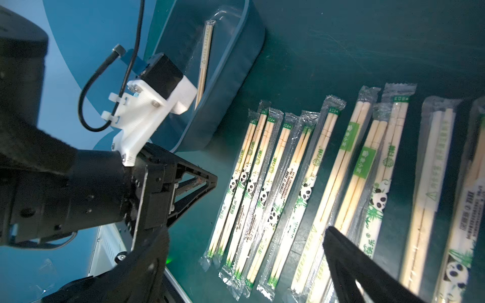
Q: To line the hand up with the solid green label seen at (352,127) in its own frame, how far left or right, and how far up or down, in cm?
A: Move the gripper 11.1 cm to the right and 2.6 cm up.
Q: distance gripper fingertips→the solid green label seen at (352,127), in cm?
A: Something like 15.1 cm.
